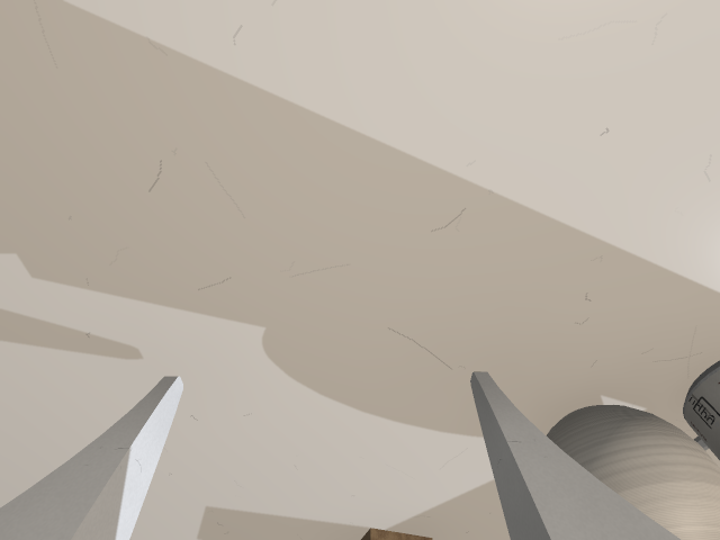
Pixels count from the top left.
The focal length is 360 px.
**Question:** The ball seen at x=646, y=466 or pixel x=147, y=381: which one is nearer the fingertips? Answer in a sentence.
**Answer:** The answer is pixel x=147, y=381.

**Question:** lateral offset of pixel x=26, y=27 from the gripper fingers? Roughly is fine. Tell me briefly.
**Answer:** Something like 6 cm left.

**Question:** Lateral offset direction of pixel x=470, y=344 relative to the TCP: left or right? Tell me briefly.
**Answer:** From what I can see, right.

